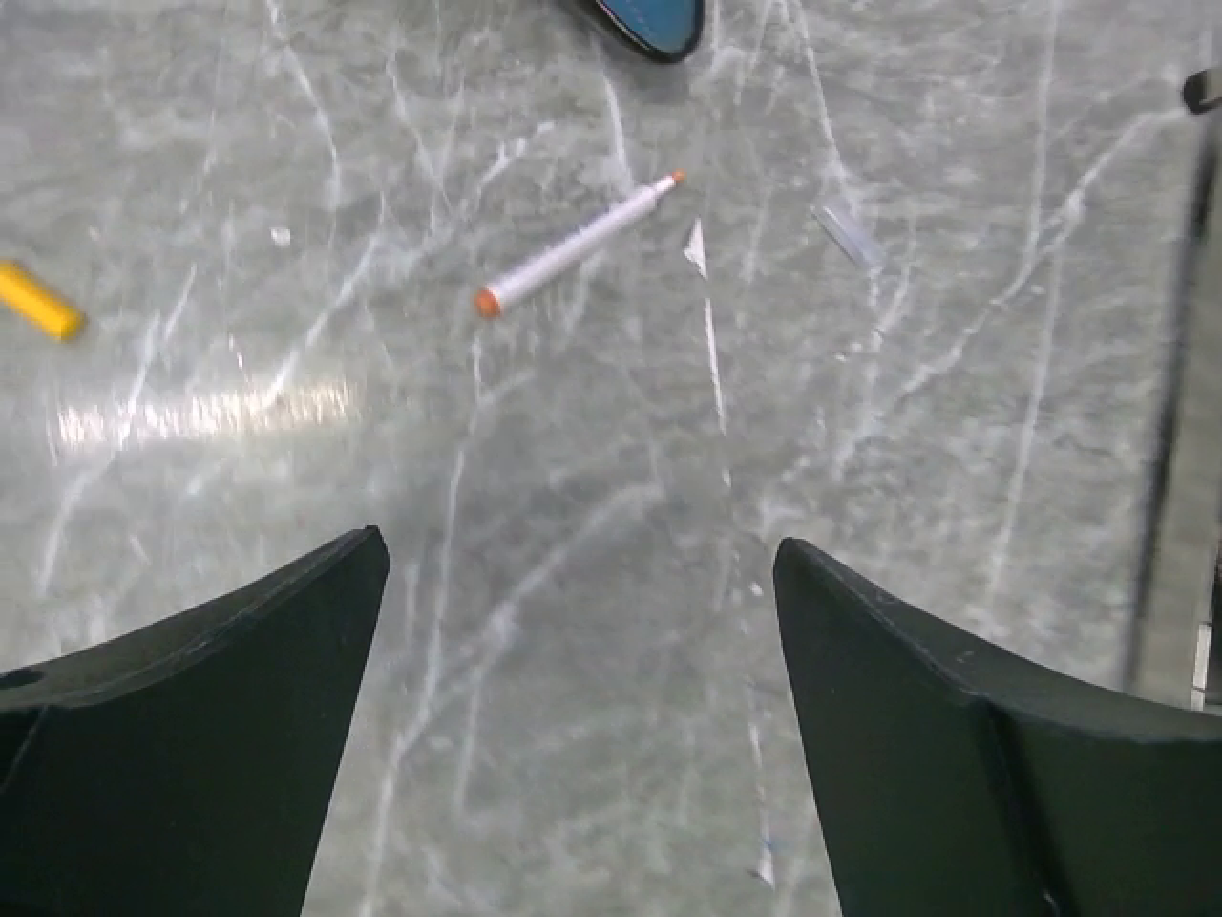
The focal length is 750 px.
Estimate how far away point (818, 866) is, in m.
0.37
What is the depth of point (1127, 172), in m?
0.42
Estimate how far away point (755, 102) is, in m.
0.35
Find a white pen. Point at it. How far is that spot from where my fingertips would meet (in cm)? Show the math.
Where the fingertips would meet: pixel (578, 552), depth ≈ 14.9 cm
White pen: pixel (510, 287), depth ≈ 31.4 cm
Forward = object depth - fingertip depth = 31.4 - 14.9 = 16.5 cm
Right of the fingertips ≈ -3.5 cm
Down from the fingertips ≈ -9.2 cm
Distance = √(forward² + right² + down²) = √(16.5² + (-3.5)² + (-9.2)²) = 19.2 cm
